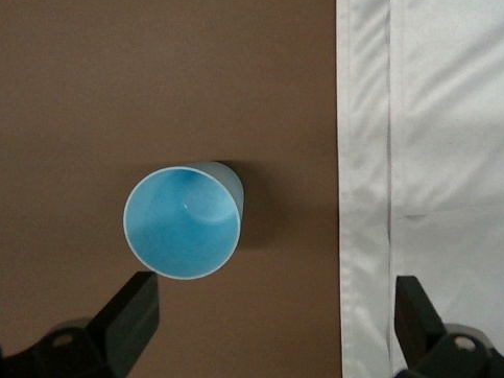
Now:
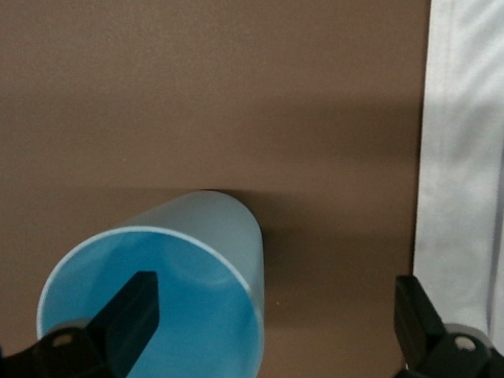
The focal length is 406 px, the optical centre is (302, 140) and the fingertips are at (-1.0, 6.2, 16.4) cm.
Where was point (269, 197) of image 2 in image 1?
[247, 165]
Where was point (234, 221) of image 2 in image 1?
[224, 174]
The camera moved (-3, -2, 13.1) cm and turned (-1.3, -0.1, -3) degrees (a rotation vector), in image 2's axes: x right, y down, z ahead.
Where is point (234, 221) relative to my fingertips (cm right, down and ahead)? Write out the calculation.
Match in image 1: (224, 174)
Lens distortion: small
With the camera's turn undone = (224, 174) rotated by (1.3, 0.1, 3) degrees = (223, 161)
Parallax in y = 161 - 221 = -60 px
Pixels from centre = 161 - 140 = 21 px
Depth = (focal length * move down - pixels from centre * move ahead) / parallax = (406 * (-2) - 21 * 13.1) / (-60) = (-812 - 275.1) / (-60) = -1087.1 / (-60) = 18.1 cm
Right of the camera = (x - centre x) * depth / focal length = (234 - 302) * 18.1 / 406 = -3.0 cm
Down from the camera = (y - centre y) * depth / focal length = (221 - 140) * 18.1 / 406 = 3.6 cm
Offset = (right, down, depth) - fingertips = (-3.0, 3.6, 18.1) - (-1.0, 6.2, 16.4) = (-2.0, -2.6, 1.7) cm
Would the fingertips close on that exact spot? no
